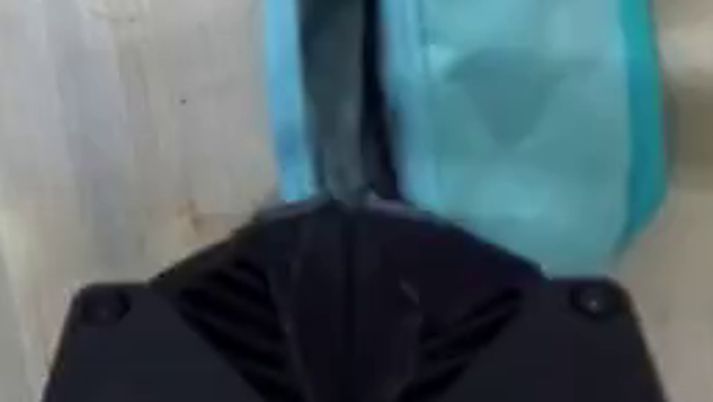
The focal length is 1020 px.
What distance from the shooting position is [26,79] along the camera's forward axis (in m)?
0.33

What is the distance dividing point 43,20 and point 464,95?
172 mm

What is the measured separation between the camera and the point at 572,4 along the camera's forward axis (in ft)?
0.69

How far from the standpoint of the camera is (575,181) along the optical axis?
0.23m

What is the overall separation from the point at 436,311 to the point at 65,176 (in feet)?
0.68

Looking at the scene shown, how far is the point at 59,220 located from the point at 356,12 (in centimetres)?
15.7

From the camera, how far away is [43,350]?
34.2 centimetres

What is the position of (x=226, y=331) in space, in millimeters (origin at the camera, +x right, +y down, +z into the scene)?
(-19, 19, 150)

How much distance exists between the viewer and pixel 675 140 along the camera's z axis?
0.28m

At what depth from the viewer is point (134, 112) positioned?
0.32 m

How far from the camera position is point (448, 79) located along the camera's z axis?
0.670 ft

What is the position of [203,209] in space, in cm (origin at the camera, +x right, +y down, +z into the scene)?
(-4.8, 0.2, 31.8)

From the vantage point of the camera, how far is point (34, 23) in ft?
1.06

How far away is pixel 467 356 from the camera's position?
14.3 centimetres

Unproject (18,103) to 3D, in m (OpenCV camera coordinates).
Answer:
(-0.111, -0.032, 0.329)

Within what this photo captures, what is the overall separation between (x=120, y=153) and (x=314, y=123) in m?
0.12
